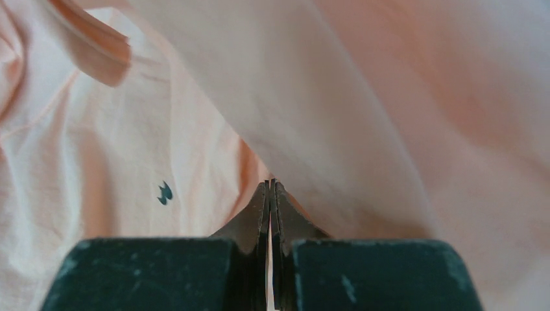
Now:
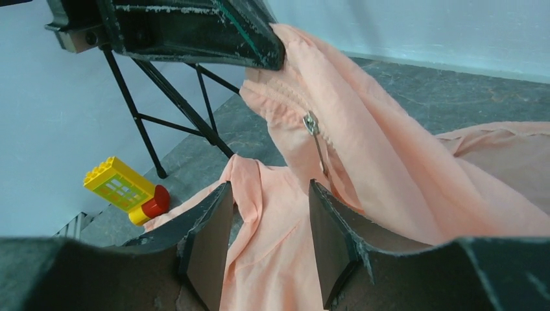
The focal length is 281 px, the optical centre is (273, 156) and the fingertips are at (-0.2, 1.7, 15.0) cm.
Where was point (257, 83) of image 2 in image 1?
out of view
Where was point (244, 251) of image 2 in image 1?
[7, 111]
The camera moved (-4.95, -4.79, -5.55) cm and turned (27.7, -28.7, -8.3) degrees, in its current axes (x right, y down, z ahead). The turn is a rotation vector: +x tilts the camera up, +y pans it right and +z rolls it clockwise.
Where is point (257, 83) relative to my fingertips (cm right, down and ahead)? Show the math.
In image 1: out of view, so can't triangulate
Estimated depth ≈ 14.8 cm
Right of the camera = (x - centre x) × depth / focal length = (257 - 273) × 14.8 / 281 = -0.8 cm
Down from the camera = (y - centre y) × depth / focal length = (83 - 156) × 14.8 / 281 = -3.8 cm
Offset = (right, down, depth) - fingertips = (-0.8, -3.8, 14.8) - (-0.2, 1.7, 15.0) = (-0.6, -5.5, -0.2) cm
Between the fingers? no
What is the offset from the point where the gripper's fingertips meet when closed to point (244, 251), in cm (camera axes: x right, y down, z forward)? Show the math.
In image 1: (7, 111)
Lens distortion: small
Corrected for the turn = (7, 111) rotated by (-27.7, 28.7, 8.3) degrees = (196, 226)
Shift in x = 196 - 244 = -48 px
Pixels from centre = 196 - 273 = -77 px
Depth = (focal length × move right - pixels from centre × move ahead) / shift = (281 × (-4.95) - (-77) × (-5.55)) / (-48) = (-1390.95 - 427.35) / (-48) = -1818.3 / (-48) = 37.9 cm
Right of the camera = (x - centre x) × depth / focal length = (244 - 273) × 37.9 / 281 = -3.9 cm
Down from the camera = (y - centre y) × depth / focal length = (251 - 156) × 37.9 / 281 = 12.8 cm
Offset = (right, down, depth) - fingertips = (-3.9, 12.8, 37.9) - (-0.2, 1.7, 15.0) = (-3.7, 11.1, 22.9) cm
Between the fingers? no
